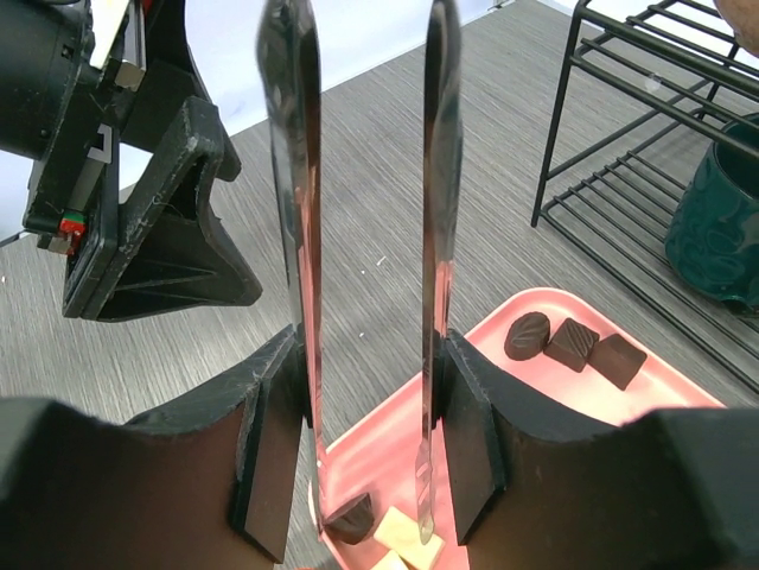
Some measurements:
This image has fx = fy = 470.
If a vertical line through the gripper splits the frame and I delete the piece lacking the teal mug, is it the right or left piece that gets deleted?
left
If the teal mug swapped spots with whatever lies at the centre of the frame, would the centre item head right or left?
right
